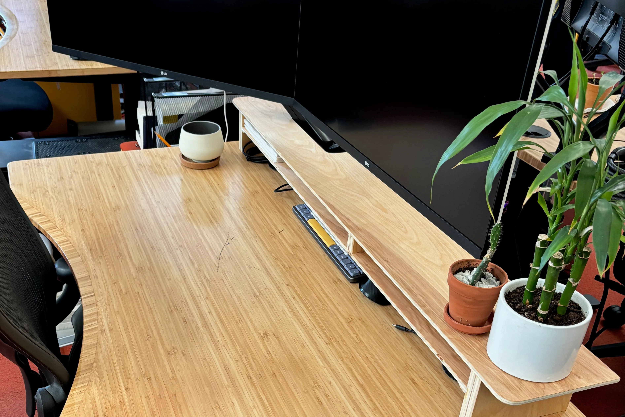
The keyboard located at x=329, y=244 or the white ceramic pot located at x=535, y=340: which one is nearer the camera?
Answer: The white ceramic pot
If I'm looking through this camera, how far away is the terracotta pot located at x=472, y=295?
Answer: 108 cm
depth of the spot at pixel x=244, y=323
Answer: 131 cm
